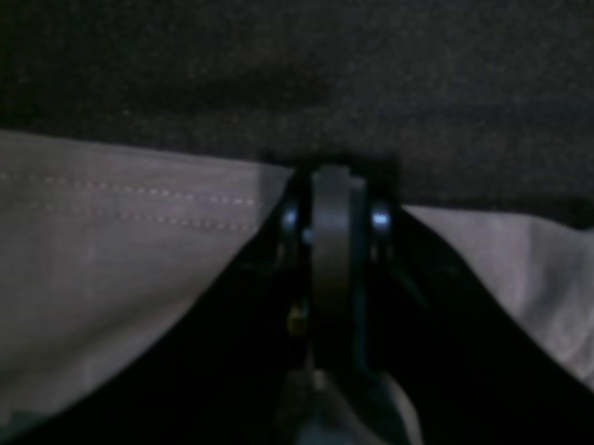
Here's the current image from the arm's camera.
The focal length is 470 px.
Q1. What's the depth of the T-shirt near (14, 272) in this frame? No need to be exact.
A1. That's 13 centimeters.

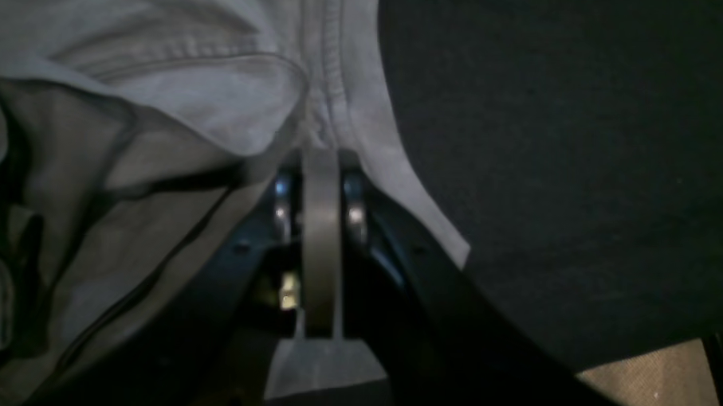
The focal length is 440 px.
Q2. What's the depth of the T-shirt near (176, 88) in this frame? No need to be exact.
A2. That's 18 centimeters.

